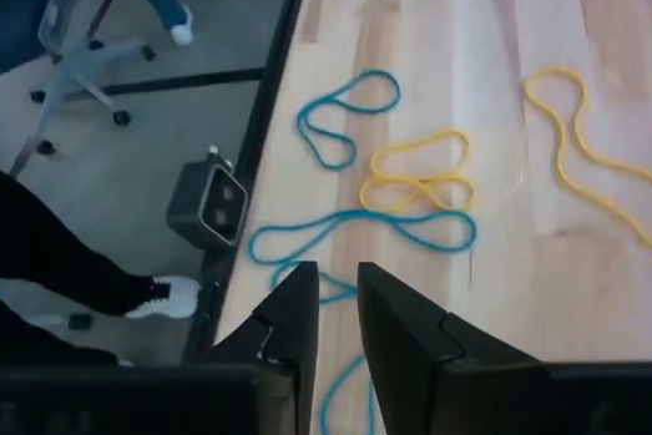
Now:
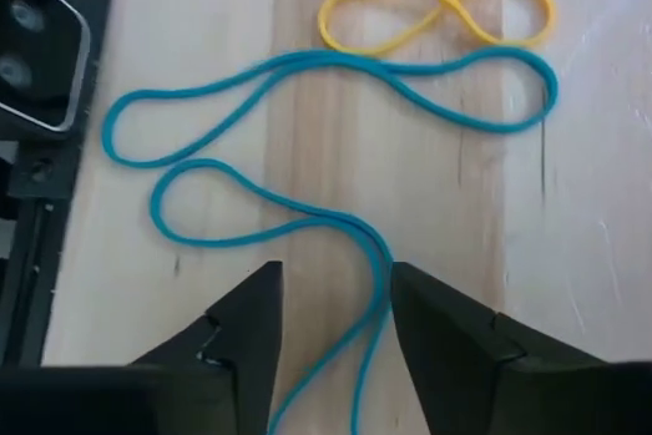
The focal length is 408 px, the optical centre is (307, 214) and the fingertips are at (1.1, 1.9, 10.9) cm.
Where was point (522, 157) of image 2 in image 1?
[460, 265]
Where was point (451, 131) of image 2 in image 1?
[424, 250]
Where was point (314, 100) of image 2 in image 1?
[357, 233]
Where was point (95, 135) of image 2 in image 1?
[244, 247]
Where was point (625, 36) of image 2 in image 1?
[512, 206]
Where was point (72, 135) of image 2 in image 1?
[234, 246]
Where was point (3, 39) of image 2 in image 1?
[219, 203]
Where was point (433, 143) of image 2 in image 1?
[415, 256]
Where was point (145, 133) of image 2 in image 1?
[270, 247]
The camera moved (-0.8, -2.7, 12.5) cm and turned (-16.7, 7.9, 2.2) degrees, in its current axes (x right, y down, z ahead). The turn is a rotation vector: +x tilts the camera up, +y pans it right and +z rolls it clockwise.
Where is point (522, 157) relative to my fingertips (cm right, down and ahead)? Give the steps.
Match in image 1: (460, 265)
Lens distortion: small
With the camera's turn undone = (460, 265) rotated by (16.7, -7.9, -2.2) degrees = (399, 141)
Disparity in x = 399 - 522 = -123 px
Pixels from centre = 399 - 307 = 92 px
Depth = (focal length * move right - pixels from centre * move ahead) / disparity = (408 * (-0.8) - 92 * 12.5) / (-123) = (-326.4 - 1150) / (-123) = -1476.4 / (-123) = 12.0 cm
Right of the camera = (x - centre x) * depth / focal length = (522 - 307) * 12.0 / 408 = 6.3 cm
Down from the camera = (y - centre y) * depth / focal length = (157 - 214) * 12.0 / 408 = -1.7 cm
From the fingertips = (right, down, depth) - fingertips = (6.3, -1.7, 12.0) - (1.1, 1.9, 10.9) = (5.2, -3.6, 1.1) cm
Between the fingers? no
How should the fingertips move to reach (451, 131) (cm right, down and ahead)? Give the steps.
Match in image 1: (424, 250)
Lens distortion: small
With the camera's turn undone = (424, 250) rotated by (16.7, -7.9, -2.2) degrees = (365, 127)
Disparity in x = 365 - 451 = -86 px
Pixels from centre = 365 - 307 = 58 px
Depth = (focal length * move right - pixels from centre * move ahead) / disparity = (408 * (-0.8) - 58 * 12.5) / (-86) = (-326.4 - 725) / (-86) = -1051.4 / (-86) = 12.2 cm
Right of the camera = (x - centre x) * depth / focal length = (451 - 307) * 12.2 / 408 = 4.3 cm
Down from the camera = (y - centre y) * depth / focal length = (131 - 214) * 12.2 / 408 = -2.5 cm
From the fingertips = (right, down, depth) - fingertips = (4.3, -2.5, 12.2) - (1.1, 1.9, 10.9) = (3.2, -4.4, 1.3) cm
Between the fingers? no
